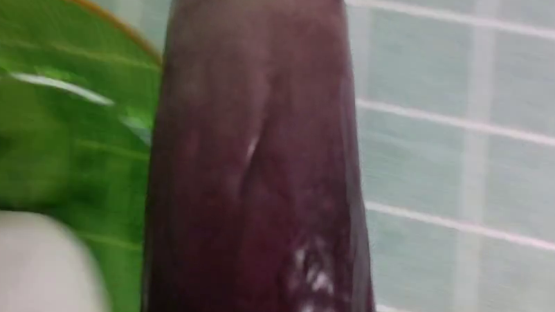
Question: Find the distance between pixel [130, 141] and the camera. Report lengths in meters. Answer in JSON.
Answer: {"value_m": 0.240}

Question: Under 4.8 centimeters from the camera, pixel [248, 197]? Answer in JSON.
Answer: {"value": false}

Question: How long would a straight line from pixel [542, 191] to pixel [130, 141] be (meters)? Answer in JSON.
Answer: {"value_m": 0.158}

